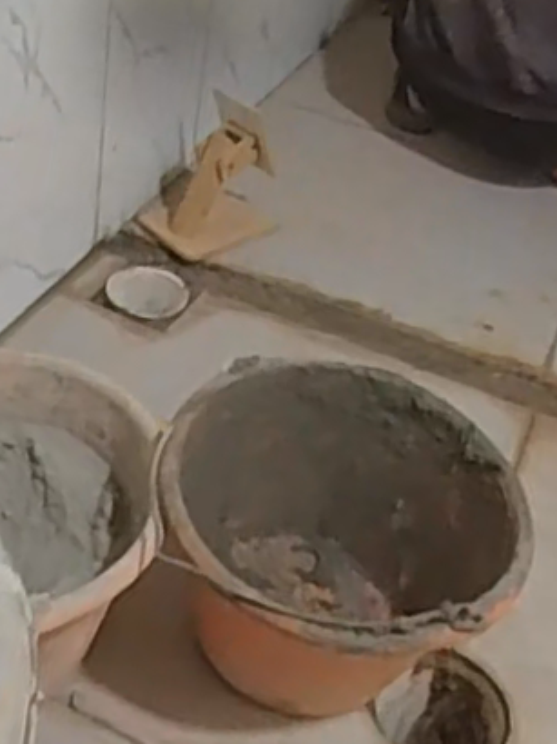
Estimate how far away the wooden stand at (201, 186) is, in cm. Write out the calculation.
Edges: (258, 114), (172, 253)
Physical size ~ 19.0 cm
Size in the image = sqrt((258 - 172)**2 + (253 - 114)**2) = 163 px
Focal length ~ 1070 px
Distance = focal length * physical size / size in the image = 1070 * 19.0 / 163 = 124.7 cm
